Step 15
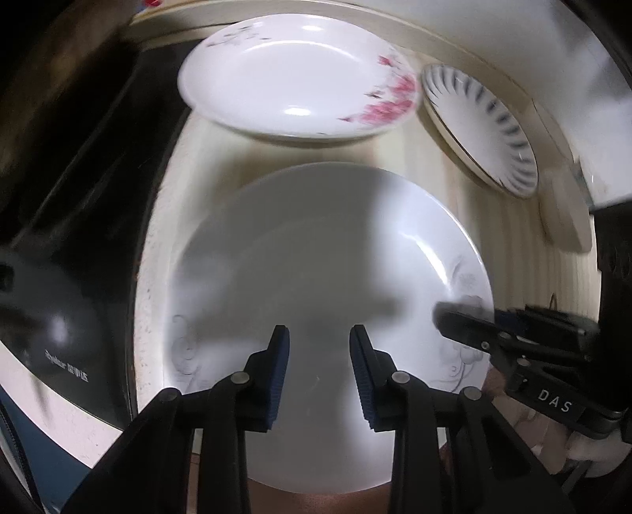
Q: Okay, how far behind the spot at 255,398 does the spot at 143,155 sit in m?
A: 0.072
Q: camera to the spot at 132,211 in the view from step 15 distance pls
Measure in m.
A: 0.138
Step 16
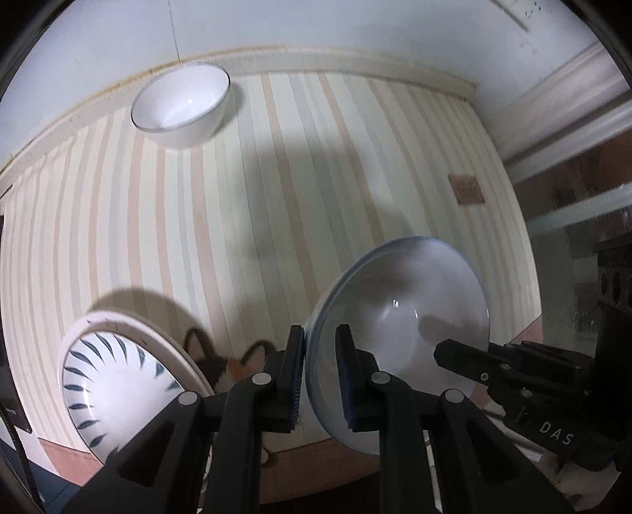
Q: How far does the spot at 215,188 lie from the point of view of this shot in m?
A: 0.227
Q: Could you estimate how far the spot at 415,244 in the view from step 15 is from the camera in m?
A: 0.166
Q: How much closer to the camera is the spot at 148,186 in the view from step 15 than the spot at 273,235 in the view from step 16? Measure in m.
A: 0.092
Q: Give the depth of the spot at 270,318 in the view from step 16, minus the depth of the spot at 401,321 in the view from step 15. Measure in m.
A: 0.066
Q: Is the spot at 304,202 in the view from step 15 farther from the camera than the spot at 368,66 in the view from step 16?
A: No
